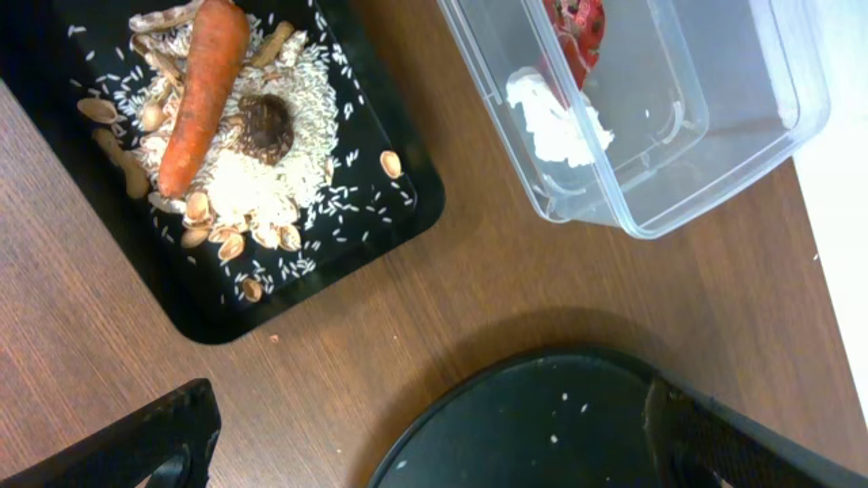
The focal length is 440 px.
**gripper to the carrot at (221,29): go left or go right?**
left

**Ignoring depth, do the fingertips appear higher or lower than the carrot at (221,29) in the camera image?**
lower

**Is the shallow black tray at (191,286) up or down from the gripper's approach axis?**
down

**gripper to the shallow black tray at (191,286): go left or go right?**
left

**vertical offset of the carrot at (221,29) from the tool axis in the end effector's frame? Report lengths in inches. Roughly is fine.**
up: 3 inches

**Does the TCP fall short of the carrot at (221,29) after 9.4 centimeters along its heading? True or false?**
true

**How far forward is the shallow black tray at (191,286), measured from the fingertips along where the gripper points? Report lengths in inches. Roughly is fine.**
7 inches

